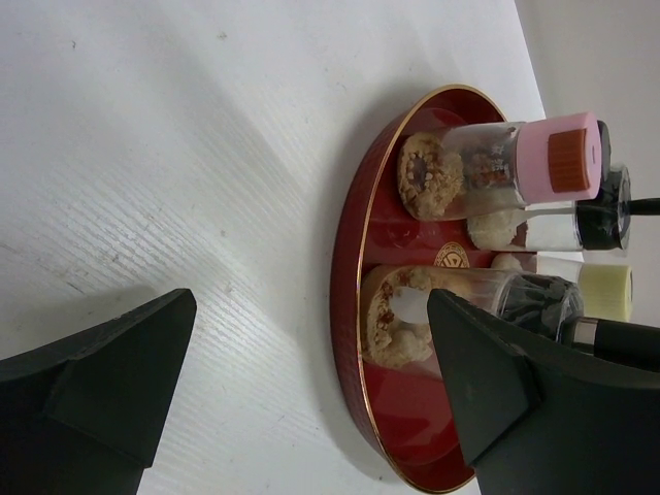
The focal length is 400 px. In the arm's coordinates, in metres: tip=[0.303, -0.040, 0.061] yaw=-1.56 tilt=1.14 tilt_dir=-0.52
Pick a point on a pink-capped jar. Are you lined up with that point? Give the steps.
Pink-capped jar: pixel (461, 172)
Where the gripper would land if lowered straight down: (231, 291)
Gap right in the picture ≈ 0.127 m
Gap up in the picture ≈ 0.067 m
Picture right, in the arm's axes = (cos(yaw), sin(yaw)) = (cos(-1.56), sin(-1.56)) = (0.011, -1.000)
Picture up, in the arm's axes = (-sin(yaw), cos(yaw)) = (1.000, 0.011)
Move = gap right · picture right + gap up · picture up = 0.127 · (0.011, -1.000) + 0.067 · (1.000, 0.011) = (0.068, -0.126) m
New position = tip + move = (0.303, -0.040) + (0.068, -0.126) = (0.371, -0.166) m
Distance to move = √(0.068² + (-0.126)²) = 0.143 m
Lined up (within 0.02 m)? 0.143 ≥ 0.02, so no
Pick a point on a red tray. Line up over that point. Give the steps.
Red tray: pixel (399, 409)
Where the gripper would land if lowered straight down: (231, 291)
Gap right in the picture ≈ 0.136 m
Gap up in the picture ≈ -0.089 m
Picture right, in the arm's axes = (cos(yaw), sin(yaw)) = (cos(-1.56), sin(-1.56)) = (0.011, -1.000)
Picture up, in the arm's axes = (-sin(yaw), cos(yaw)) = (1.000, 0.011)
Move = gap right · picture right + gap up · picture up = 0.136 · (0.011, -1.000) + (-0.089) · (1.000, 0.011) = (-0.088, -0.137) m
New position = tip + move = (0.303, -0.040) + (-0.088, -0.137) = (0.215, -0.177) m
Distance to move = √((-0.088)² + (-0.137)²) = 0.163 m
Lined up before moving (within 0.02 m)? 0.163 ≥ 0.02, so no
